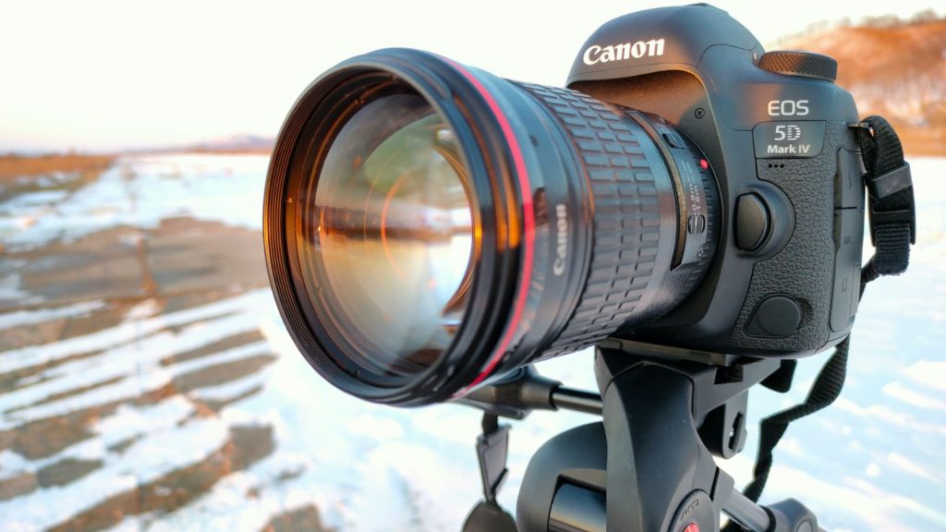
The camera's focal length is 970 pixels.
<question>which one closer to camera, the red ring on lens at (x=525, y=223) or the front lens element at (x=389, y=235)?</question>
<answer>red ring on lens</answer>
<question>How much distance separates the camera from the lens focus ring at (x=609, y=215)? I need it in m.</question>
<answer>0.241</answer>
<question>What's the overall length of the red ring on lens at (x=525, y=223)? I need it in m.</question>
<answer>0.068</answer>
